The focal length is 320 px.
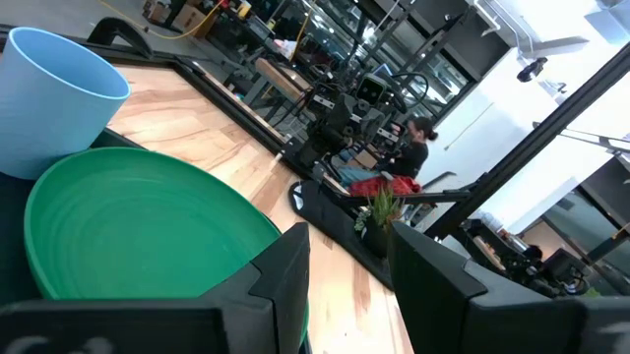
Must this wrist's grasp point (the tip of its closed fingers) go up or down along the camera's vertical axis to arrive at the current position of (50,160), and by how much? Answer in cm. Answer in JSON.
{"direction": "up", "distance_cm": 3.5}

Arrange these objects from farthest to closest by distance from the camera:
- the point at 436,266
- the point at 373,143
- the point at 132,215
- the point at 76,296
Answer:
the point at 373,143 > the point at 132,215 > the point at 76,296 > the point at 436,266

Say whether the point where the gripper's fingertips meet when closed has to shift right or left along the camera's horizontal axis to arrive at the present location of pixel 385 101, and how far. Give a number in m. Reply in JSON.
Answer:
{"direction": "right", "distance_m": 0.120}

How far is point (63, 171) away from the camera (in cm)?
25.0

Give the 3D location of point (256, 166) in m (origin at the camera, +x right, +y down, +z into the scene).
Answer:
(-0.122, -0.027, 0.630)

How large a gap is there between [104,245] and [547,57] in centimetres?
543.8

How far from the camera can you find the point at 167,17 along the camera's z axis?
4166mm

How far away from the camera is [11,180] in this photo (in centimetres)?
25.0

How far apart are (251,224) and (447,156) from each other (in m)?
4.835

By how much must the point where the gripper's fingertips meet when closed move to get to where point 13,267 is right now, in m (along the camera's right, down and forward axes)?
(-0.210, 0.039, 0.097)

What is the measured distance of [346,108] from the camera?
0.578m

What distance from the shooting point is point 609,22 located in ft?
9.549

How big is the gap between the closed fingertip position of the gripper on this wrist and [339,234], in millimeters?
525

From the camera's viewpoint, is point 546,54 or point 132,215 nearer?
point 132,215

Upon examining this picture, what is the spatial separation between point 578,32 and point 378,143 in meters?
4.638

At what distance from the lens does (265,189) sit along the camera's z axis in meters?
0.579

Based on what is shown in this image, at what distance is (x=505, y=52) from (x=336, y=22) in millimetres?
2421

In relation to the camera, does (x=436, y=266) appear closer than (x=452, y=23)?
Yes

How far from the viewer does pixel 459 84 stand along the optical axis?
4.418m

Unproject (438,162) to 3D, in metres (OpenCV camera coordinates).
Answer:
(1.827, -0.265, 4.830)

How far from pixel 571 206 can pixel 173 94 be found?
4639 millimetres

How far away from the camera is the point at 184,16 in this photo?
4.191 metres

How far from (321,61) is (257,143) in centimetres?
374.2

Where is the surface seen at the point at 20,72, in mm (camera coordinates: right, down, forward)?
(-199, -72, 211)

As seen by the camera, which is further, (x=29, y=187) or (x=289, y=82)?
(x=289, y=82)

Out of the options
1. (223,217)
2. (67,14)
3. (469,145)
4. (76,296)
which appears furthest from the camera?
(469,145)

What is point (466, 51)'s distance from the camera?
4464 mm
